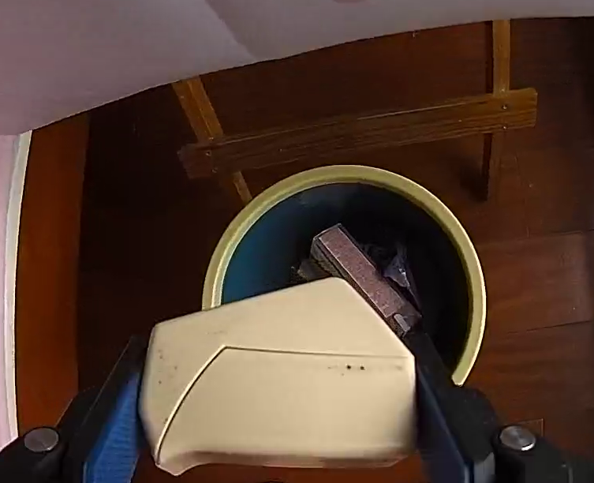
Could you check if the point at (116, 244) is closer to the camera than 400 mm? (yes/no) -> no
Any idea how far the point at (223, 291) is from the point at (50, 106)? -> 328 mm
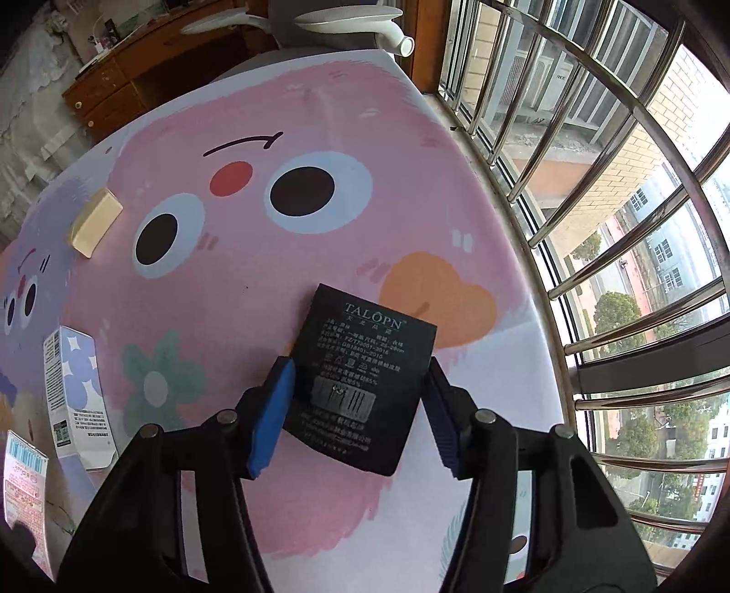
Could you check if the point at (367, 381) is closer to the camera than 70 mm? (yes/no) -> no
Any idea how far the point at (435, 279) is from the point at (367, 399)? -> 71 mm
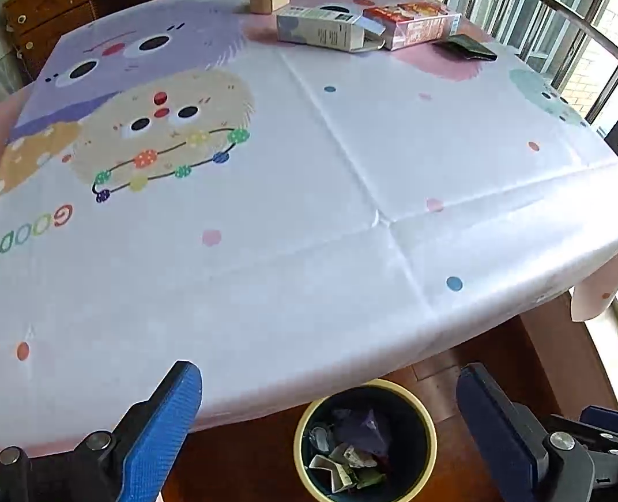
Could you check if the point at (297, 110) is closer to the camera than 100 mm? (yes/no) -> no
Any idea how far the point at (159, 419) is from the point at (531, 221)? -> 277 mm
